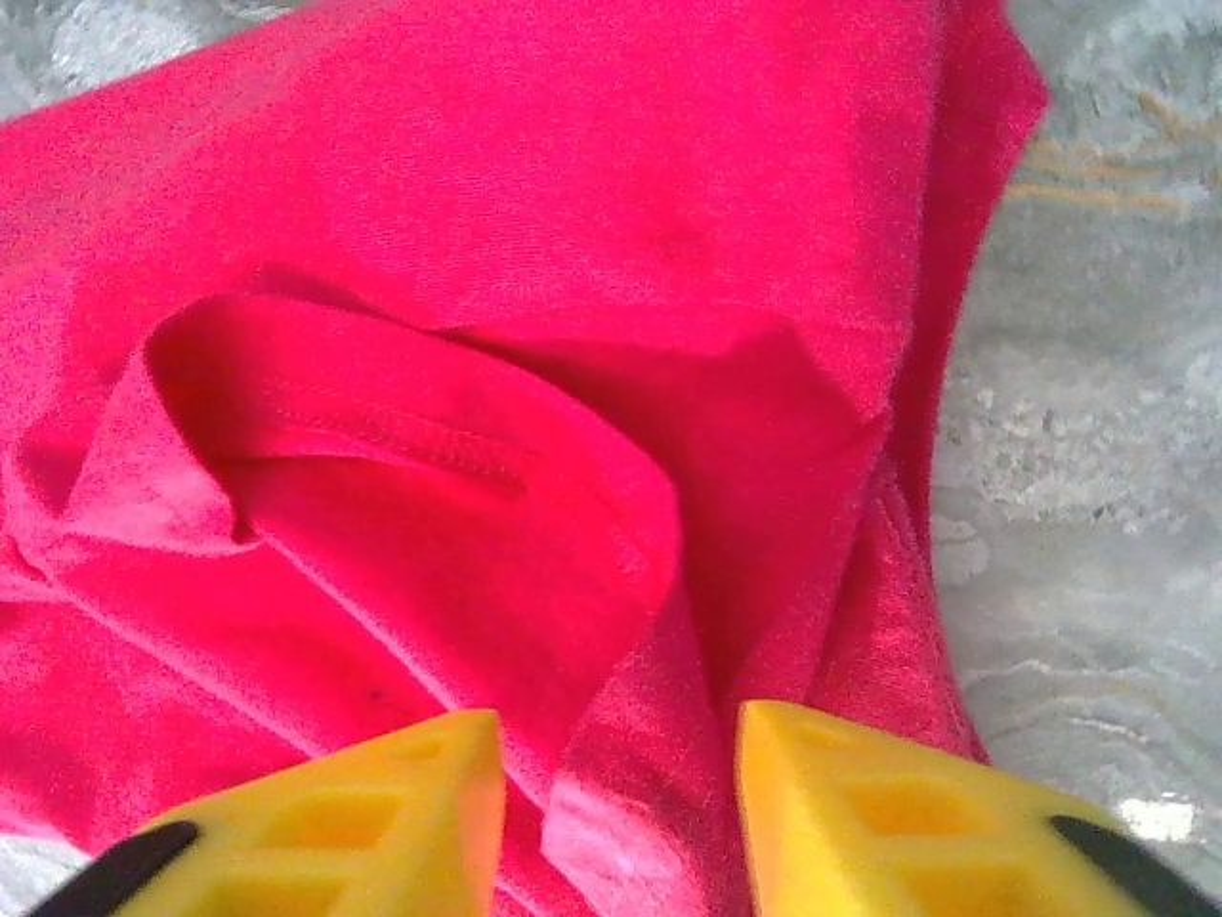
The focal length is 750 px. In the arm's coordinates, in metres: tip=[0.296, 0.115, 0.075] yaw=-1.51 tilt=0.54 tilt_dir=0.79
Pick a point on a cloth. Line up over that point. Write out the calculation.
Cloth: at (646, 405)
Where the gripper would land: (667, 692)
Gap right in the image ≈ -0.010 m
Gap up in the image ≈ 0.043 m
Image right, in the arm's axes = (cos(yaw), sin(yaw)) = (cos(-1.51), sin(-1.51)) = (0.061, -0.998)
Image up, in the arm's axes = (-sin(yaw), cos(yaw)) = (0.998, 0.061)
Move = gap right * image right + gap up * image up = -0.010 * (0.061, -0.998) + 0.043 * (0.998, 0.061) = (0.042, 0.013) m
Goal = tip + move = (0.296, 0.115) + (0.042, 0.013) = (0.338, 0.128) m
Distance to move = sqrt(0.042^2 + 0.013^2) = 0.044 m
Lined up already (within 0.02 m)? 0.044 >= 0.02, so no
